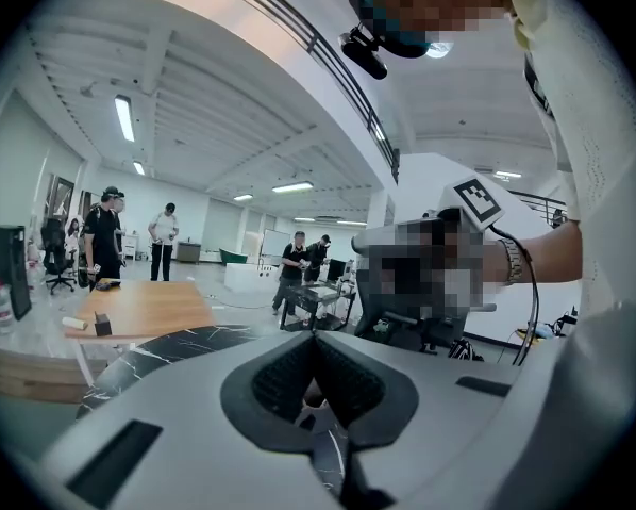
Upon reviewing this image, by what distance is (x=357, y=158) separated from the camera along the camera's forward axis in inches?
76.68

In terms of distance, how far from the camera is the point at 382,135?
2885 millimetres

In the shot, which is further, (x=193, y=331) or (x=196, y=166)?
(x=196, y=166)

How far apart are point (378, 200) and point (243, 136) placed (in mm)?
2726

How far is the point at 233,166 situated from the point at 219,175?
2.464 ft

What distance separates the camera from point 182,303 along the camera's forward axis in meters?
1.167

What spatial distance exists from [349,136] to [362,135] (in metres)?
0.377

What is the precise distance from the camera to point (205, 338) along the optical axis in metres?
0.518

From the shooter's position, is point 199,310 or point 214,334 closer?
point 214,334

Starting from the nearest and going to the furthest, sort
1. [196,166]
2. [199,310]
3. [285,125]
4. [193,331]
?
1. [193,331]
2. [199,310]
3. [285,125]
4. [196,166]

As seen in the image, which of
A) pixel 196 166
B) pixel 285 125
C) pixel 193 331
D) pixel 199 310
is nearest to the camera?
pixel 193 331

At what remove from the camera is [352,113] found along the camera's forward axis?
1.566 metres

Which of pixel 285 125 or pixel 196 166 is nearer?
pixel 285 125

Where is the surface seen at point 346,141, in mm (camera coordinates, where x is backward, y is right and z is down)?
(-1657, 340, -1349)

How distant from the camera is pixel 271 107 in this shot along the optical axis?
58.02 inches

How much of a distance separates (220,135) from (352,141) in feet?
7.075

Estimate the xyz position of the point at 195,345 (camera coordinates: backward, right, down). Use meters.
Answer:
(-0.460, -0.454, 0.338)

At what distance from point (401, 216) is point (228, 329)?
422.1cm

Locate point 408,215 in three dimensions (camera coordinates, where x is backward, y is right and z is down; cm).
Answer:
(-365.3, 226.6, -97.8)

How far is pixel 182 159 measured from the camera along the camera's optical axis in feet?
8.874

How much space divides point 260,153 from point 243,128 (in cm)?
70.0

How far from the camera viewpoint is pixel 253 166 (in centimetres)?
291.6

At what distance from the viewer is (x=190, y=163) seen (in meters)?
2.910
